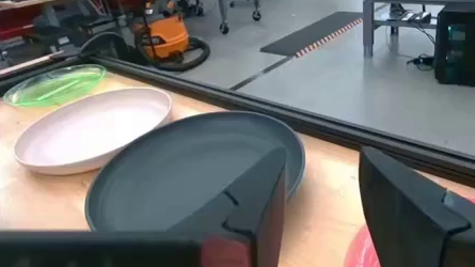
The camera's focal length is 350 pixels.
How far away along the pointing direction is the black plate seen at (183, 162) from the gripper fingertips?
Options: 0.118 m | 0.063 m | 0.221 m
0.221 m

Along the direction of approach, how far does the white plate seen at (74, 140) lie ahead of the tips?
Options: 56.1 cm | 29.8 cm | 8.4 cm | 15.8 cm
29.8 cm

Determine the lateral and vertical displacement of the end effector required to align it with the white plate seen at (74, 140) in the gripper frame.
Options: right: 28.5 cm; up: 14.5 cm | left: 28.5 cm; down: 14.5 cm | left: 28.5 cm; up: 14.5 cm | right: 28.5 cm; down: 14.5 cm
left: 28.5 cm; down: 14.5 cm

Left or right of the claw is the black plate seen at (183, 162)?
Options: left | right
left

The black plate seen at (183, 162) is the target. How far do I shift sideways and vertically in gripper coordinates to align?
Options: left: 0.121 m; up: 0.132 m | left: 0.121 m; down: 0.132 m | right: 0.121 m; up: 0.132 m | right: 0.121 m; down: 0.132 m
left: 0.121 m; down: 0.132 m

